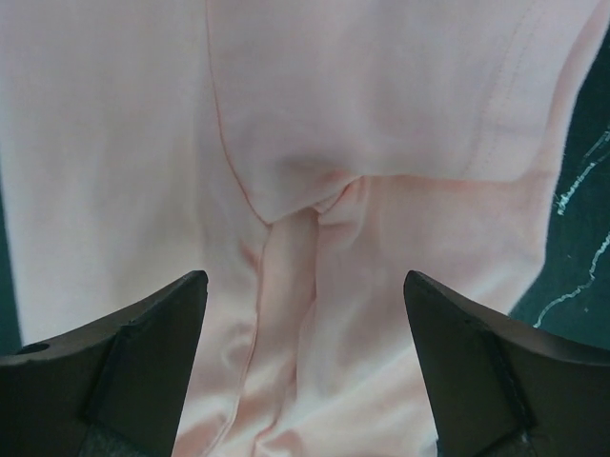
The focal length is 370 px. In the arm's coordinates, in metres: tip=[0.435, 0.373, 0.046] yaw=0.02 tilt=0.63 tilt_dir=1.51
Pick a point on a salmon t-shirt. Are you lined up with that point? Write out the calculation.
Salmon t-shirt: pixel (308, 151)
Where the gripper would land, going straight down: (302, 262)
Offset right in the picture ≈ 0.003 m
Offset up in the picture ≈ 0.050 m
Picture right, in the arm's axes = (cos(yaw), sin(yaw)) = (cos(0.02), sin(0.02)) = (1.000, 0.020)
Picture up, in the arm's axes = (-sin(yaw), cos(yaw)) = (-0.020, 1.000)
Move = offset right * picture right + offset up * picture up = 0.003 * (1.000, 0.020) + 0.050 * (-0.020, 1.000) = (0.002, 0.050) m
Target = tip + move = (0.435, 0.373) + (0.002, 0.050) = (0.437, 0.423) m
Length of the move = sqrt(0.002^2 + 0.050^2) = 0.050 m
Lined up (within 0.02 m)? 0.050 >= 0.02, so no
